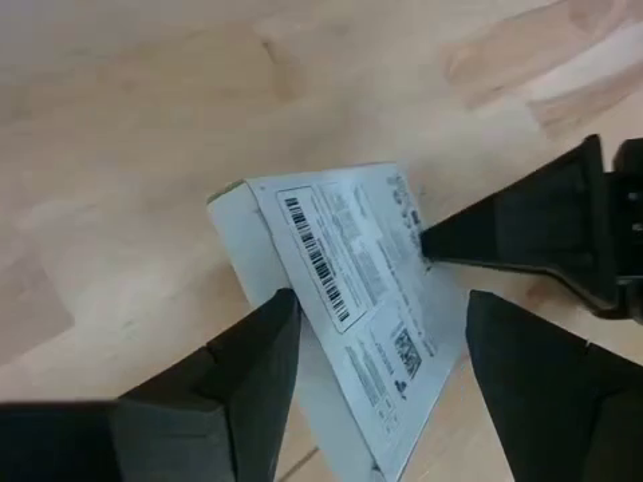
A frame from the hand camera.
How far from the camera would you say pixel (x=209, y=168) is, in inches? 7.1 in
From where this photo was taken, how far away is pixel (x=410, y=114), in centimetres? 22.8 cm
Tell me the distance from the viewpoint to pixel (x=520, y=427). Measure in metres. 0.085 m
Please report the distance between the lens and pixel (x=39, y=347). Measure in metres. 0.148 m
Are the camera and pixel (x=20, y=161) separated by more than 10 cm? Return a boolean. true
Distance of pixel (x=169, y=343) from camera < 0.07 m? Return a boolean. false
